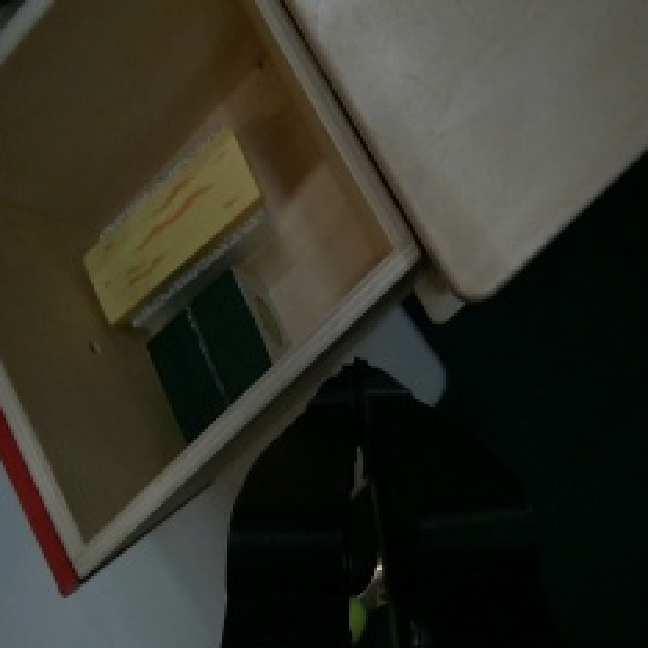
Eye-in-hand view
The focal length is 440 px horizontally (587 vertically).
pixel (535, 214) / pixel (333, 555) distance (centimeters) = 5.8
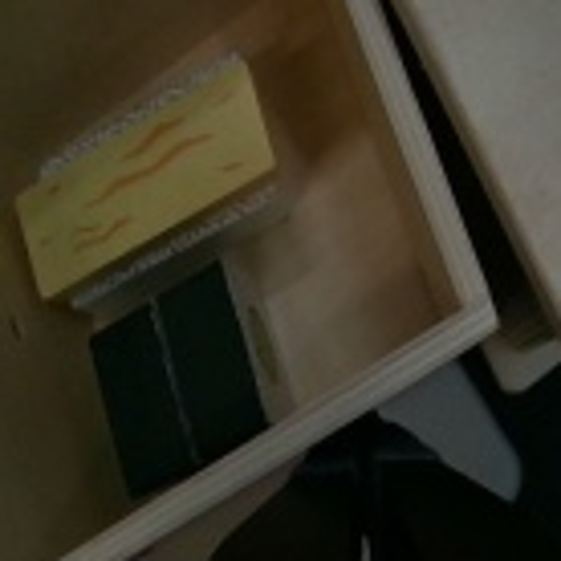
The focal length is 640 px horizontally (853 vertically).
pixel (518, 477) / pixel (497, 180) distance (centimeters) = 12.4
